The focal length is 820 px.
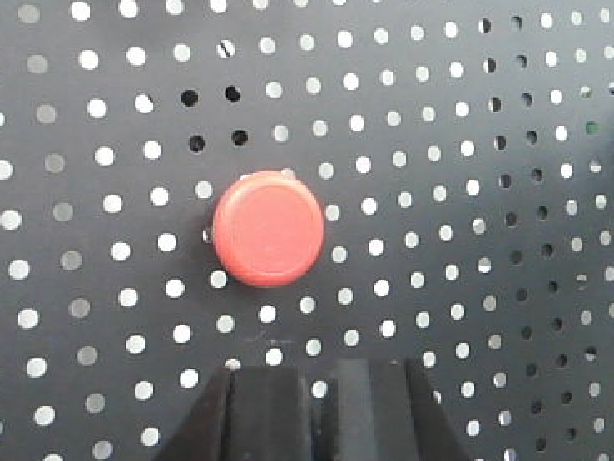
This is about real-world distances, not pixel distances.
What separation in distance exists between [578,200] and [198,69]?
175 mm

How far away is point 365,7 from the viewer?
0.306 metres

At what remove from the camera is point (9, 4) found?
0.257m

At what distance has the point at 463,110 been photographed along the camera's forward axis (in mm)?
326

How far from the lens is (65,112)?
0.265 m

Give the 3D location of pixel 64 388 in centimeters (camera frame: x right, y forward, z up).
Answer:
(-7.8, 26.7, -5.1)

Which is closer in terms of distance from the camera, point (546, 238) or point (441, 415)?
point (441, 415)

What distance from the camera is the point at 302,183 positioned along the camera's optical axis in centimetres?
29.9

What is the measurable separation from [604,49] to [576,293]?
10.7 centimetres

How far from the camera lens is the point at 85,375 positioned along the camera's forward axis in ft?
0.884

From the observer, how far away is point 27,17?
10.21 inches

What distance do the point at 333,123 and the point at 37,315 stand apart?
123 millimetres

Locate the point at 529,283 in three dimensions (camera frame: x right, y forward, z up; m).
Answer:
(0.093, 0.343, -0.022)

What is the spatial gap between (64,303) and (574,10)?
23.9cm

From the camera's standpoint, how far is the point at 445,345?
32.7 centimetres

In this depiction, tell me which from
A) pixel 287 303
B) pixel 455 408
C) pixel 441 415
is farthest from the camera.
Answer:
pixel 455 408

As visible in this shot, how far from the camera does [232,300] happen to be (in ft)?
0.947

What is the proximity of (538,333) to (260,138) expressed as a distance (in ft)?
0.483

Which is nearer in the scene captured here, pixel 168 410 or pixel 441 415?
pixel 441 415

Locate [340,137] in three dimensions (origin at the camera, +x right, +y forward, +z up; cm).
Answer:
(1.2, 30.4, 3.5)

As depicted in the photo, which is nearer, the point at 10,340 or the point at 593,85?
the point at 10,340

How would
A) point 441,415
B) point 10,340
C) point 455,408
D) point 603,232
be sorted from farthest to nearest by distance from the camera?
1. point 603,232
2. point 455,408
3. point 10,340
4. point 441,415

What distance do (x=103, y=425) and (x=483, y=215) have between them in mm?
166
